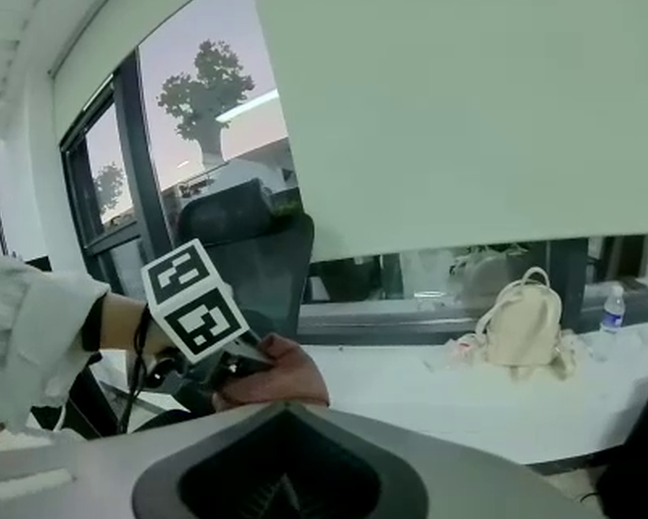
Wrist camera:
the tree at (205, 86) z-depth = 84 centimeters
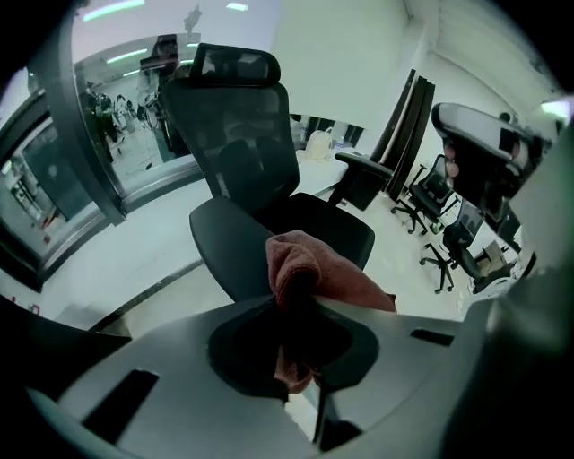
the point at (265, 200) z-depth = 61 centimeters
